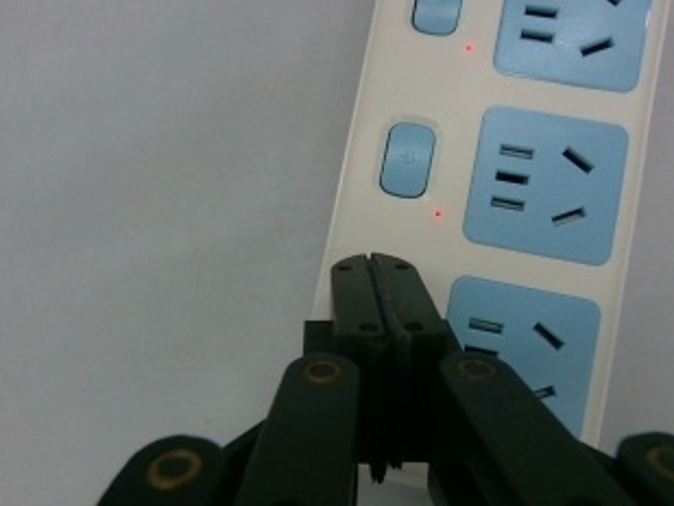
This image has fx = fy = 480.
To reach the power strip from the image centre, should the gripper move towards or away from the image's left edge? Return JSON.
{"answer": "away from"}
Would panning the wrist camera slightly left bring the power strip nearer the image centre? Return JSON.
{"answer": "no"}
